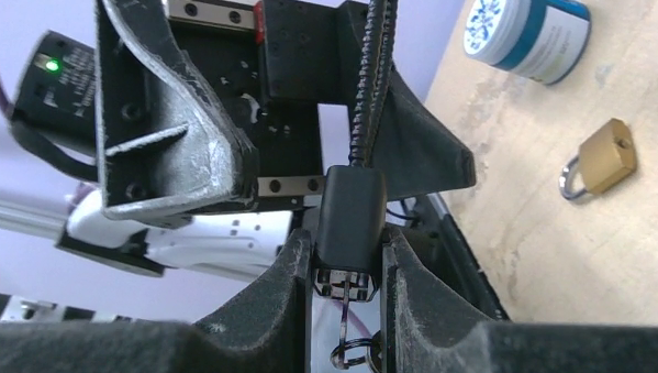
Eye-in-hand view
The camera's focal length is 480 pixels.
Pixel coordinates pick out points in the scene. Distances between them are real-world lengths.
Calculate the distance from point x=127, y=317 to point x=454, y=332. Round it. ~113 cm.
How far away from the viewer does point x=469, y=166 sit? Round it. ~16 cm.
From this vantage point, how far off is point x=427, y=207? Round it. ~52 cm.
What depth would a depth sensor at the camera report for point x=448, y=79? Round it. ~59 cm.
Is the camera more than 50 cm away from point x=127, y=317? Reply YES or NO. YES.
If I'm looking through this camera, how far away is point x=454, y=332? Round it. ~7 cm.
